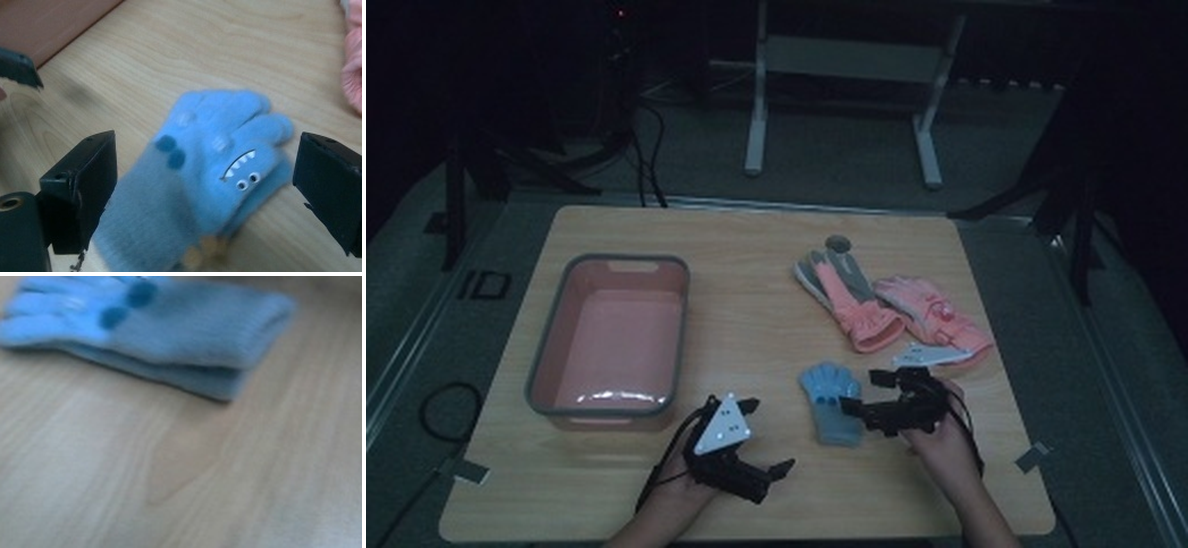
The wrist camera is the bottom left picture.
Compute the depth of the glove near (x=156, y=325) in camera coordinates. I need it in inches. 7 inches.
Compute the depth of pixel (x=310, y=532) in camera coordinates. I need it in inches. 6 inches.
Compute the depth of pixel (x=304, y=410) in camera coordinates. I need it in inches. 7 inches.
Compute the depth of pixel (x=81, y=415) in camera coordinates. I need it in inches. 7 inches.
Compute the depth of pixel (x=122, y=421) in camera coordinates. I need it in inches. 7 inches.
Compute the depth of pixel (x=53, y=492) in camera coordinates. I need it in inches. 6 inches.
